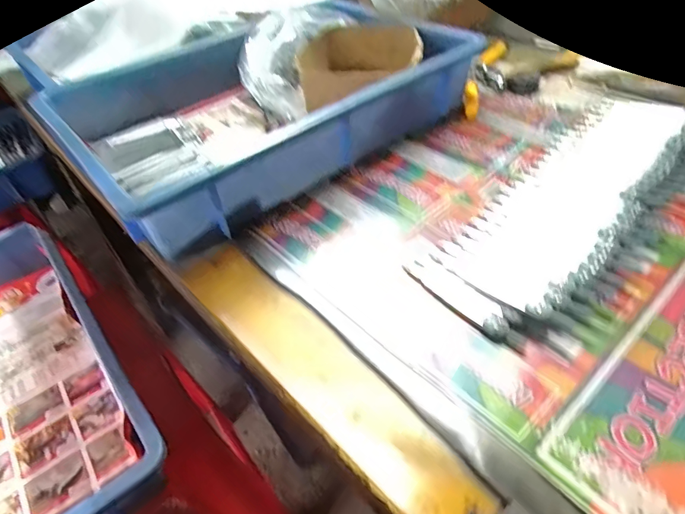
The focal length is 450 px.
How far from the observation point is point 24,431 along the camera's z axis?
0.47 m

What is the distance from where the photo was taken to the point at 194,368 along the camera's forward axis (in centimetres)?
118.7

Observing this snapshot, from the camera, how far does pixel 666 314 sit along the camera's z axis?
0.32 metres

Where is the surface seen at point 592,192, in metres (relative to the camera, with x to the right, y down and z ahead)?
(0.225, -0.058, 0.403)

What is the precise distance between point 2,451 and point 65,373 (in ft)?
0.31

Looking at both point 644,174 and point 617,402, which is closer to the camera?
point 617,402

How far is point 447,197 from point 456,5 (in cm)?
32.0

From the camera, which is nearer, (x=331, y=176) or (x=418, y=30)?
(x=331, y=176)

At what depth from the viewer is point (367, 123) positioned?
447 millimetres

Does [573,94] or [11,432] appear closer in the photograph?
[11,432]

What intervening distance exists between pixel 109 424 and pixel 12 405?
0.392 feet

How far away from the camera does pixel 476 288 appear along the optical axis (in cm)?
34.2

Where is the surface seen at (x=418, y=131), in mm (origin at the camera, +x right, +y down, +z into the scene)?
(86, -142, 507)

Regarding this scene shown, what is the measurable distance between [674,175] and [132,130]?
564 mm

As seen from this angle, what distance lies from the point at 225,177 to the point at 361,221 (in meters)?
0.13

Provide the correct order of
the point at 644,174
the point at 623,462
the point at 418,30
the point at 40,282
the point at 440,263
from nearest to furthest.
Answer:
the point at 623,462 → the point at 440,263 → the point at 644,174 → the point at 418,30 → the point at 40,282

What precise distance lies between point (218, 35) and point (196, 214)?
341 mm

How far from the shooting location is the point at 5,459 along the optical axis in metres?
0.45

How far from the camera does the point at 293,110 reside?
0.54 m

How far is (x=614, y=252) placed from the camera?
0.35m

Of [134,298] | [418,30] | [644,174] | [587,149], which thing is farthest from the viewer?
[134,298]

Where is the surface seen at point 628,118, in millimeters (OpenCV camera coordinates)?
(310, -150, 484)

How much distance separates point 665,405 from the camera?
272 mm
